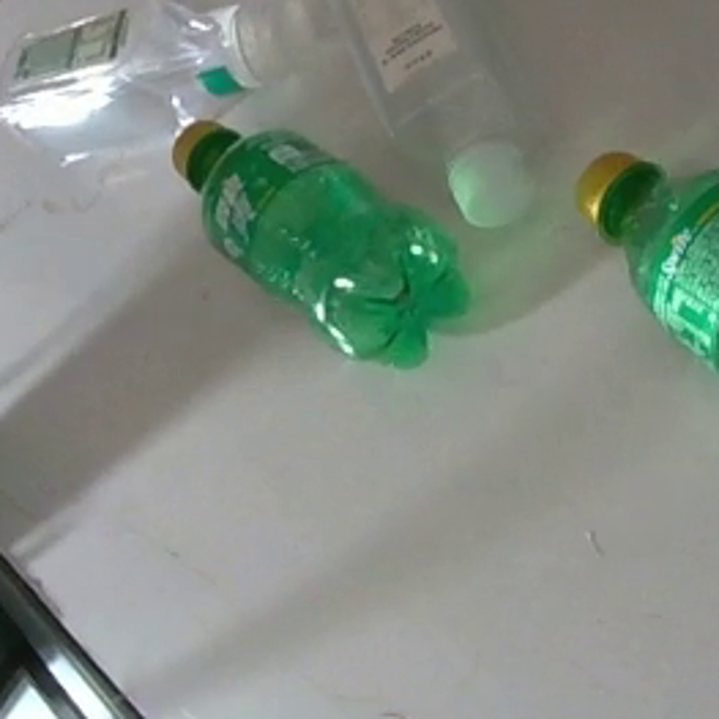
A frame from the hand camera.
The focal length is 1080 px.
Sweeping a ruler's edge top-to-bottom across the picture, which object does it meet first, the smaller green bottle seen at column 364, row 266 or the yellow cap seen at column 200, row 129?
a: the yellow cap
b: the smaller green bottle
a
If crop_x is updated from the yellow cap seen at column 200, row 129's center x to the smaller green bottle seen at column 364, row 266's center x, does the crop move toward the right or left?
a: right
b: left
a
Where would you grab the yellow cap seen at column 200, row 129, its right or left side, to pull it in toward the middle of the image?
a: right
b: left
a
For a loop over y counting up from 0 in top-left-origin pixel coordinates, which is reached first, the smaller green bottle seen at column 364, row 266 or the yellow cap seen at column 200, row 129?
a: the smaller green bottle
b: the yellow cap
b
